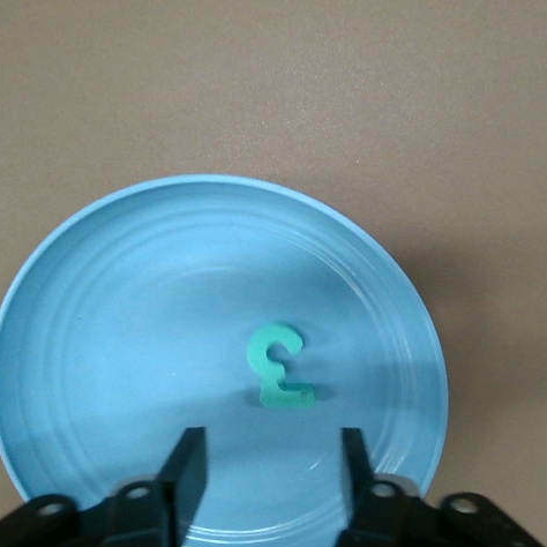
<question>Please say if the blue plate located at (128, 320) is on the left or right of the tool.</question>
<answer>left</answer>
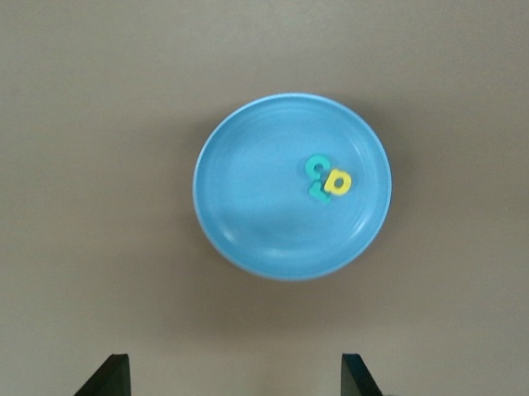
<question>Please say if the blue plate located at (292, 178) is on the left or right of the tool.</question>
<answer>right</answer>
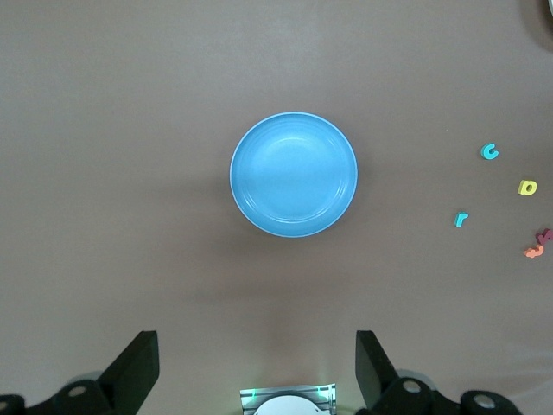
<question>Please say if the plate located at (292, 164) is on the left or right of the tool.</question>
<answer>right</answer>
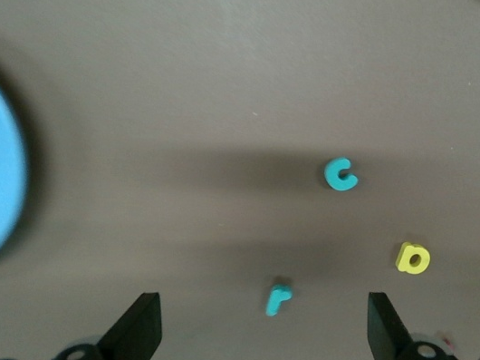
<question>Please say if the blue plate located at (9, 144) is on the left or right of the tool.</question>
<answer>left</answer>
